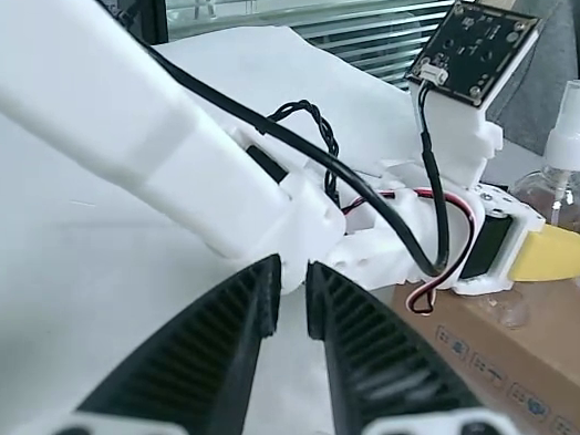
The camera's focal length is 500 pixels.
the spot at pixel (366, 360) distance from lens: 9 cm
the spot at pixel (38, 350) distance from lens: 28 cm
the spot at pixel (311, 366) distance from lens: 28 cm
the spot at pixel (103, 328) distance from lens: 30 cm
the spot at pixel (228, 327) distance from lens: 11 cm
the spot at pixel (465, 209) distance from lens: 20 cm
